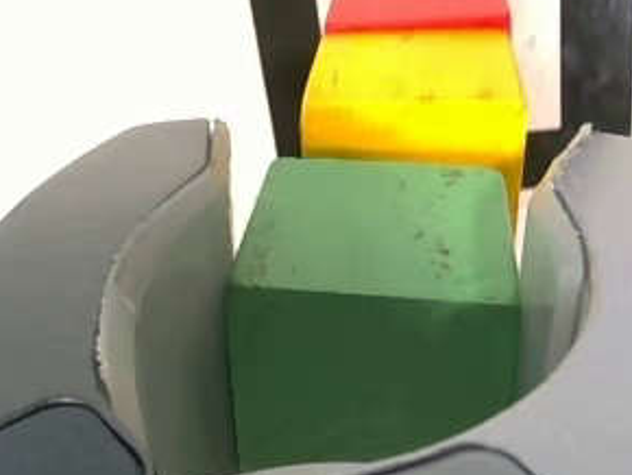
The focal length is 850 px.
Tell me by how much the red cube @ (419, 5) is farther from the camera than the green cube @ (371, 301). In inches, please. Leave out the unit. 3.1
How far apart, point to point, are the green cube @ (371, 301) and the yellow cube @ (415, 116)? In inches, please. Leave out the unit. 2.0
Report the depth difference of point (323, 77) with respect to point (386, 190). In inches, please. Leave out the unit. 1.2
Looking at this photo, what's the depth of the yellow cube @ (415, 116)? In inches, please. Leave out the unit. 6.1
